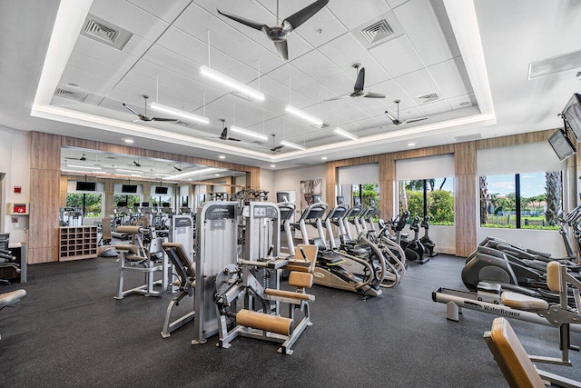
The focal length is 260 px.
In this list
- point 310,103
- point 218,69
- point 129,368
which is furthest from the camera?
point 310,103

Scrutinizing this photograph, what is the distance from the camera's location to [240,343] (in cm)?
283

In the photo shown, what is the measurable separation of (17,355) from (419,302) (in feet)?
16.0

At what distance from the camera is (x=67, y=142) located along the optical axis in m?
7.11

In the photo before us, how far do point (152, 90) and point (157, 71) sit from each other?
2.82ft

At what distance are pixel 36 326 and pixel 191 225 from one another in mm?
2177

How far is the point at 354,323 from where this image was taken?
3330 mm

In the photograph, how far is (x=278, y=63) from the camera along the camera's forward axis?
165 inches

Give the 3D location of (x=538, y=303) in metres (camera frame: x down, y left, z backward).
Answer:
(0.94, -2.14, -2.27)

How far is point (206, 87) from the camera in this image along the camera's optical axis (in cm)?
503

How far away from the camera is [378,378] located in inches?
89.4

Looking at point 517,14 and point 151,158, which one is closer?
point 517,14

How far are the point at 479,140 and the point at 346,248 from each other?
17.2 ft

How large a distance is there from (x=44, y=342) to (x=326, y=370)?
9.93 ft

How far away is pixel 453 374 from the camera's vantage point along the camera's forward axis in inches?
91.4

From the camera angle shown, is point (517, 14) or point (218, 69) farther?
point (218, 69)

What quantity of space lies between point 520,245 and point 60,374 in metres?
9.04

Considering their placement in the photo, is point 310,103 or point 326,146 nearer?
point 310,103

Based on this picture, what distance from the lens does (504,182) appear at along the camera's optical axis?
23.7 feet

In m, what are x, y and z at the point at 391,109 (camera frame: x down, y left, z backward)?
(-1.95, -2.34, -6.09)

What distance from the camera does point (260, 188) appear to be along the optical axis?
483 inches

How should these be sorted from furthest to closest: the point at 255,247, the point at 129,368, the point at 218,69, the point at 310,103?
the point at 310,103 → the point at 218,69 → the point at 255,247 → the point at 129,368

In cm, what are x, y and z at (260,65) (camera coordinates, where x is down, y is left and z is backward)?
(-206, 48, -426)
